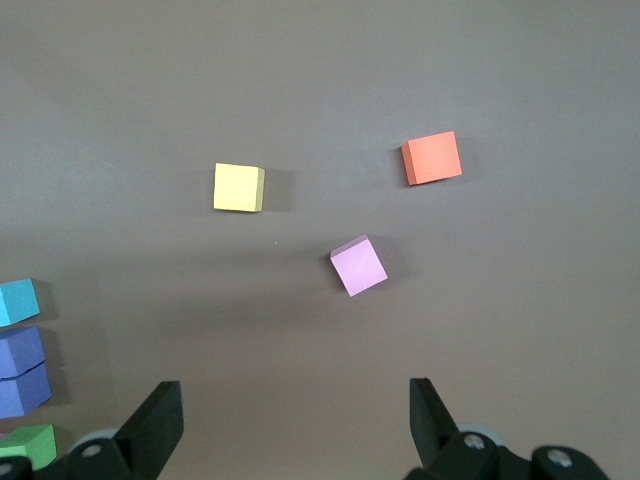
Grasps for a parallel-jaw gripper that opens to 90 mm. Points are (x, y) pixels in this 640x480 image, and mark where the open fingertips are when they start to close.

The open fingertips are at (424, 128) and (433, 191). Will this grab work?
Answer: Yes

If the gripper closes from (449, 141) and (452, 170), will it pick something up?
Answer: No

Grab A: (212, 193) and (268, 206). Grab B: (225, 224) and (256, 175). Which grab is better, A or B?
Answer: A

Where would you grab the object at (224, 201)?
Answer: [[240, 217], [242, 158]]

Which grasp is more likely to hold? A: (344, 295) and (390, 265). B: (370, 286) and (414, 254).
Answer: A

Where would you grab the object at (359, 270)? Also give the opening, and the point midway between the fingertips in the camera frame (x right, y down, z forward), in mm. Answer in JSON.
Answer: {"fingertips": [[334, 276], [382, 251]], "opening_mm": 79, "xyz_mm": [52, 33, 567]}

